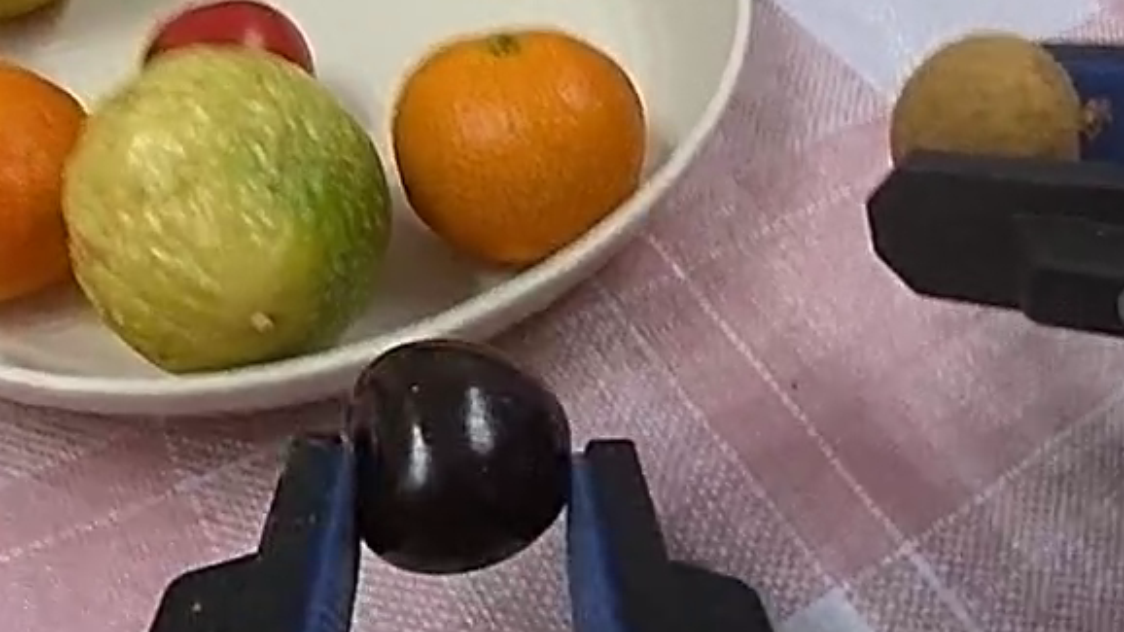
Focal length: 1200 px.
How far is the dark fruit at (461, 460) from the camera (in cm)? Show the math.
Real size ≈ 2.4 cm
Edge pixels: (443, 342), (479, 569)
Size in the image = √((479 - 443)² + (569 - 342)²) = 230 px
Distance from the camera = focal length · real size / size in the image = 1200 · 2.4 / 230 = 12.5 cm
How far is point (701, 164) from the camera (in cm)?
21.8
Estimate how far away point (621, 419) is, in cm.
18.0
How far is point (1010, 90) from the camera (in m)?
0.138
